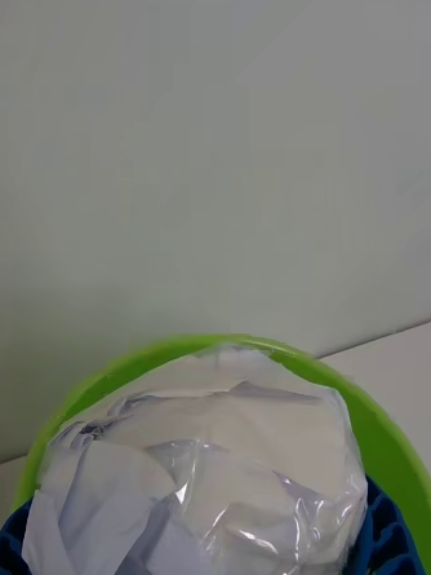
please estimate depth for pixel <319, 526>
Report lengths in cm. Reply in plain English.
Pixel <319, 526> is at a depth of 9 cm.
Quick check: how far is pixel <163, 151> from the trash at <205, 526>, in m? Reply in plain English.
Pixel <163, 151> and the trash at <205, 526> sit about 0.19 m from each other.
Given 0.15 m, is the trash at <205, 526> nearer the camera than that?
Yes.
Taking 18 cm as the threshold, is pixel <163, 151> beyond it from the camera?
Yes.
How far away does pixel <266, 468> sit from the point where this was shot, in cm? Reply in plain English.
In this image, the depth of pixel <266, 468> is roughly 9 cm.
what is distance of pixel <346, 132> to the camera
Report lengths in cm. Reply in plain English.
The estimated depth of pixel <346, 132> from the camera is 29 cm.
